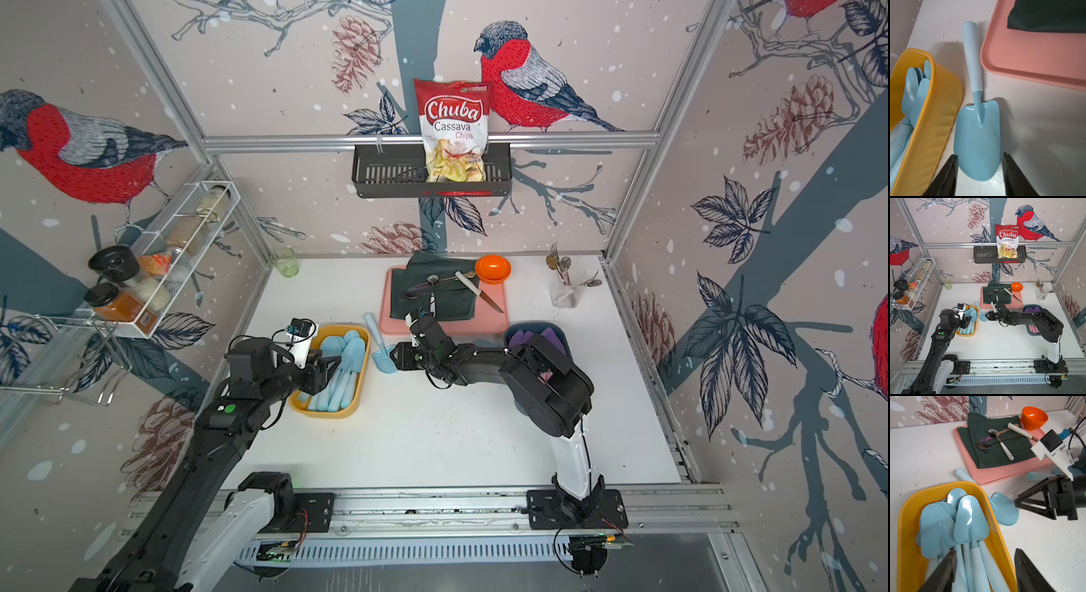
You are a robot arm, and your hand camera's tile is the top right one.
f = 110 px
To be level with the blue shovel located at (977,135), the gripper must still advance 0.05 meters.
